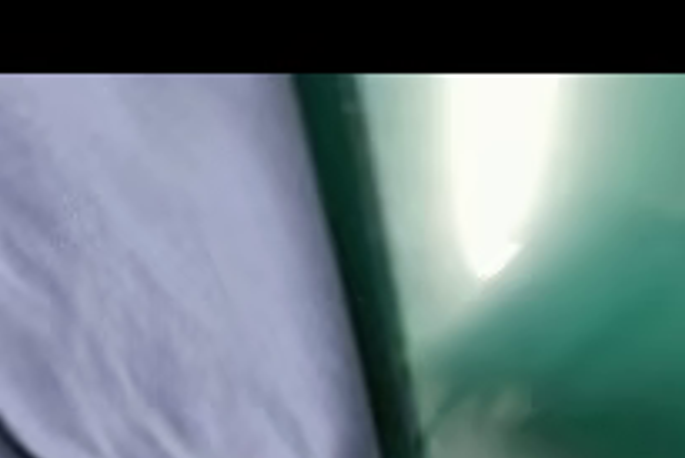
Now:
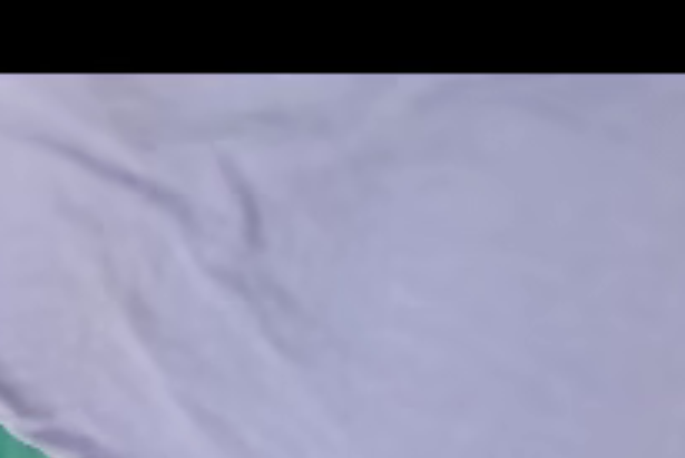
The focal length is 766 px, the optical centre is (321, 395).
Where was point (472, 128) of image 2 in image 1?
out of view
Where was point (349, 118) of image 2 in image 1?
out of view
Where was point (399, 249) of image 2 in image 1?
out of view
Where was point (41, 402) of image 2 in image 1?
out of view
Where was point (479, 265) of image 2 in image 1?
out of view
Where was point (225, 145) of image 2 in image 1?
out of view
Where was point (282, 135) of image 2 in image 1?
out of view
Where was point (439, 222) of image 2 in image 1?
out of view
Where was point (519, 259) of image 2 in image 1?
out of view
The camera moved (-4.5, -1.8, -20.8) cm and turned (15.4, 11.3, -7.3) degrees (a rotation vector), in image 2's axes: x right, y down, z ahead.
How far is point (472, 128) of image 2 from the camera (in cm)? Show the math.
Match in image 1: out of view, so can't triangulate
Estimated depth ~ 33.0 cm
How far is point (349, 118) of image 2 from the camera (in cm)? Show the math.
Match in image 1: out of view, so can't triangulate
Estimated depth ~ 34.8 cm
